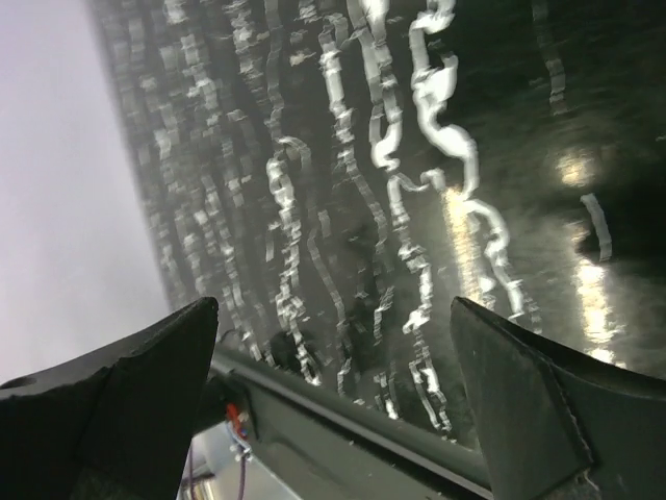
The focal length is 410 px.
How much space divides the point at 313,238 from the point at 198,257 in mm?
303

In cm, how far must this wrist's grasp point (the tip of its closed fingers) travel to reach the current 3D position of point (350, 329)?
16.0

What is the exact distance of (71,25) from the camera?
2.441 feet

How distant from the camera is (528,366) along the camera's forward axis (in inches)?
3.48

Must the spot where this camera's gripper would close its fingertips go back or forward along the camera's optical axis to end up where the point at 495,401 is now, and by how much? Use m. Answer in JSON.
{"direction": "back", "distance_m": 0.043}

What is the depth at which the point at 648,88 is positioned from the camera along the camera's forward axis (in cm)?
13.0

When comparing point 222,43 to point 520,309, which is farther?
point 222,43

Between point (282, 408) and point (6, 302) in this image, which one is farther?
point (6, 302)

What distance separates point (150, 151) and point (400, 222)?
1.713ft

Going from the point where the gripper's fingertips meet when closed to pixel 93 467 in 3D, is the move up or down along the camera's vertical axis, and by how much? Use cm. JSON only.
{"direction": "down", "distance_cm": 2.0}

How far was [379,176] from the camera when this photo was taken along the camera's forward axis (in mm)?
239

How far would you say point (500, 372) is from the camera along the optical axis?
0.104 m

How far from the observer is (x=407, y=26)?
0.644 ft

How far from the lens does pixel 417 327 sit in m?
0.245

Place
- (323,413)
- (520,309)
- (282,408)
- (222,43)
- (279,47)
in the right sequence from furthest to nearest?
(282,408) → (323,413) → (222,43) → (279,47) → (520,309)

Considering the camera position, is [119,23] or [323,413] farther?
[119,23]

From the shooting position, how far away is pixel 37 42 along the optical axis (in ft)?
2.357

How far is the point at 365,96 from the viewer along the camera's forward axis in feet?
0.757

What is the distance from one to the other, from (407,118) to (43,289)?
76.8cm

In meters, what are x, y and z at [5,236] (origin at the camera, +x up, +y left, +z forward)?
(0.030, 0.569, 0.691)

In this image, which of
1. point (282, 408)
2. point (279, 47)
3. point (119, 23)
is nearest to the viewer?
point (279, 47)

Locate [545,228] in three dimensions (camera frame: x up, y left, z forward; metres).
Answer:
(0.011, -0.086, 0.168)

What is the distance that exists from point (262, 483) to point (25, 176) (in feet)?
2.140

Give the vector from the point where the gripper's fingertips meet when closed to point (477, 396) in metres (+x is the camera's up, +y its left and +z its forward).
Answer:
(-0.023, -0.044, -0.028)

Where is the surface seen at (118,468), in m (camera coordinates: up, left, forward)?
(-0.044, 0.045, 0.083)

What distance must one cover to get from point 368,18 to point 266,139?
0.141 m

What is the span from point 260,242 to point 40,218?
565mm
